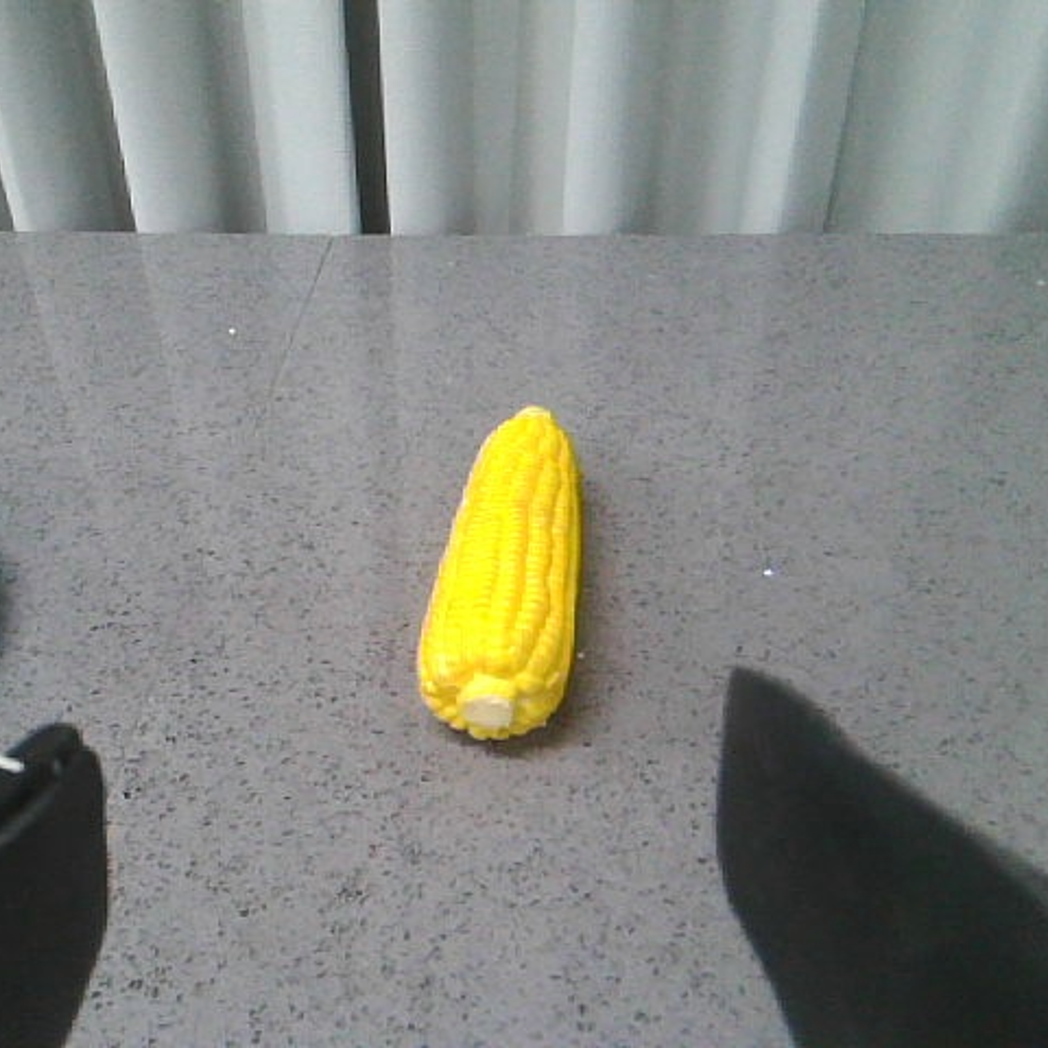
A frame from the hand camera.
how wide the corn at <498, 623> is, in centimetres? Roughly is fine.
About 5 centimetres across.
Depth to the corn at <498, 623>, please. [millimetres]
341 millimetres from the camera.
